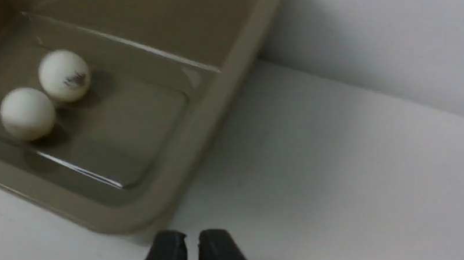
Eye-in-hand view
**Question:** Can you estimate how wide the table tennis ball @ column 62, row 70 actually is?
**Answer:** 4.1 cm.

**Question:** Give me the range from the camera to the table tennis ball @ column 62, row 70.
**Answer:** 42.2 cm.

